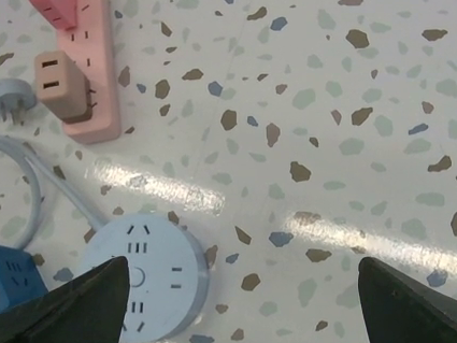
What's the minimum gripper opening that fits around the tan plug? -> I'd put it at 4 centimeters.
